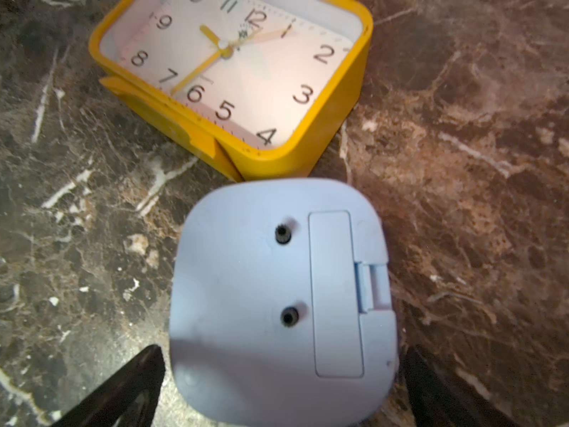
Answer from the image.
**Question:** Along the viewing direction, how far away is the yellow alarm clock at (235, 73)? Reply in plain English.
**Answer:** The yellow alarm clock at (235, 73) is at a depth of 14.0 cm.

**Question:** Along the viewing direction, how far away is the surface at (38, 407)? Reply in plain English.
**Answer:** The surface at (38, 407) is at a depth of 12.9 cm.

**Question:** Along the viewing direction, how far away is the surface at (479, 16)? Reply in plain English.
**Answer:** The surface at (479, 16) is at a depth of 16.7 cm.

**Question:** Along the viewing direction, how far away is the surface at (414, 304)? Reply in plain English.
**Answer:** The surface at (414, 304) is at a depth of 12.3 cm.

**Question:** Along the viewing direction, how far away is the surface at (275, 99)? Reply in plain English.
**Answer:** The surface at (275, 99) is at a depth of 13.2 cm.

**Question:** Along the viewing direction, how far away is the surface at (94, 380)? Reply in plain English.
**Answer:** The surface at (94, 380) is at a depth of 12.9 cm.

